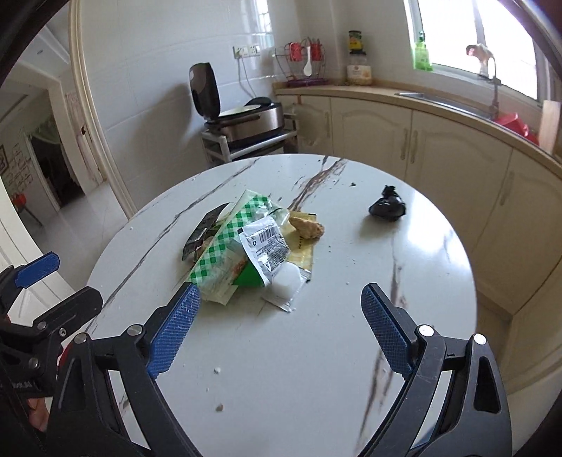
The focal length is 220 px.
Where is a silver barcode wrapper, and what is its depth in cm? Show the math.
Location: (267, 246)
Endpoints: (252, 222), (278, 268)
Size in pixels = sqrt((278 - 252)^2 + (268 - 222)^2) = 53 px
Real size: about 4.9 cm
Distance from the camera = focal length * real size / size in pixels = 220 * 4.9 / 53 = 20.3 cm
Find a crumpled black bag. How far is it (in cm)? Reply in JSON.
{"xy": [386, 207], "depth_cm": 24.3}
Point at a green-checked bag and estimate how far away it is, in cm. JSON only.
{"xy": [228, 246], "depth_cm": 20.1}
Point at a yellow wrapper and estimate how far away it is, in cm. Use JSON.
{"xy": [300, 251], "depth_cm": 24.0}
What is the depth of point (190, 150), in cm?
102.8
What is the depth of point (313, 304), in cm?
18.8
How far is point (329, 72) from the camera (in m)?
1.12
